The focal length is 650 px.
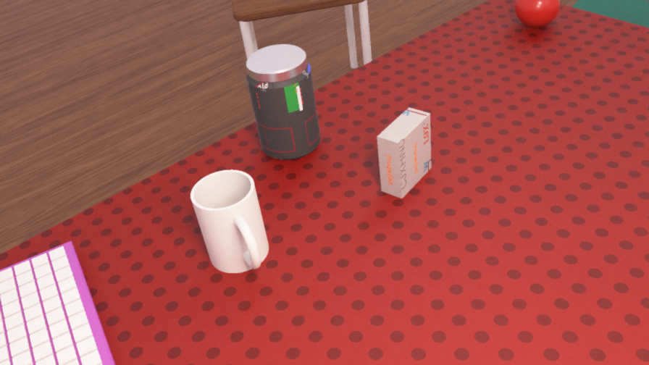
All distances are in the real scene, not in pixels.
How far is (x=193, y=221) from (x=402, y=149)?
0.849 ft

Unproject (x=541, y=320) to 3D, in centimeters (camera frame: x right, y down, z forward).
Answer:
(19.8, 12.6, 59.1)

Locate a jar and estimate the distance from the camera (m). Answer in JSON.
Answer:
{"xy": [283, 101], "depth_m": 0.775}

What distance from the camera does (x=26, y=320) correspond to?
0.644 meters

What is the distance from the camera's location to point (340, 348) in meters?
0.593

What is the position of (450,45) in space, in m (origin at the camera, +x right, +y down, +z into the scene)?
(0.201, -0.217, 1.028)

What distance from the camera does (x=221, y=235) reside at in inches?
25.70

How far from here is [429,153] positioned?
2.524 feet

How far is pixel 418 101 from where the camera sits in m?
0.909

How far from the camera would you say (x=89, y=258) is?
73.1cm

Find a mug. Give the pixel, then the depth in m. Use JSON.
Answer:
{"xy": [230, 221], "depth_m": 0.642}

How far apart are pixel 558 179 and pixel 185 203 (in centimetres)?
44.2

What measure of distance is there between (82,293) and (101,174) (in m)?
1.634

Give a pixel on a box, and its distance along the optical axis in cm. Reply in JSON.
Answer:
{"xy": [404, 152], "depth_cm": 71.7}

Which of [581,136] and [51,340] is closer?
[51,340]

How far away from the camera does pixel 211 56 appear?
2833 millimetres

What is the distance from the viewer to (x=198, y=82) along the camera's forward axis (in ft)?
8.719

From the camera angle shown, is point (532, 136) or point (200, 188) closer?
point (200, 188)

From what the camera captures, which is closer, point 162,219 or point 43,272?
point 43,272

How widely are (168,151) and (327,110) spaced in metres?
1.466
